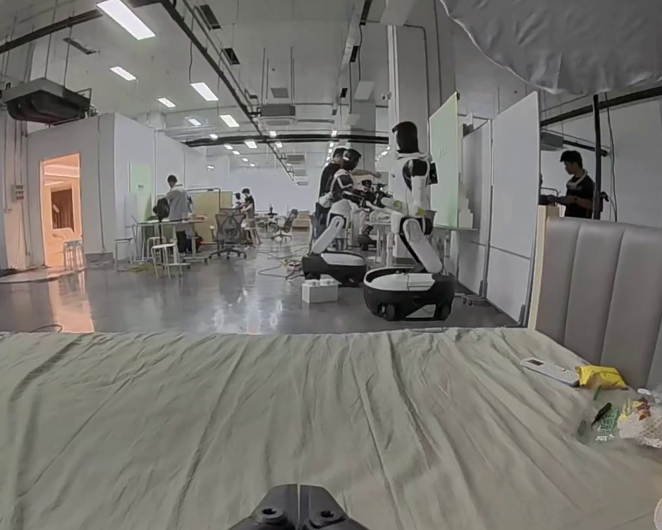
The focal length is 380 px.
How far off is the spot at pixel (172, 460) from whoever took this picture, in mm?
Maybe 429 mm.

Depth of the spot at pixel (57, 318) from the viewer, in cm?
Close to 304.3 cm.

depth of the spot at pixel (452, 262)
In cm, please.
Looks like 433.1 cm.

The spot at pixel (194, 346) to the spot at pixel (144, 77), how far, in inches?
My estimate is 306.7 in.

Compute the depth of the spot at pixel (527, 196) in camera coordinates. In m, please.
Maybe 2.546 m.

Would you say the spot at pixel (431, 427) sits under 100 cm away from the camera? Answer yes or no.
yes

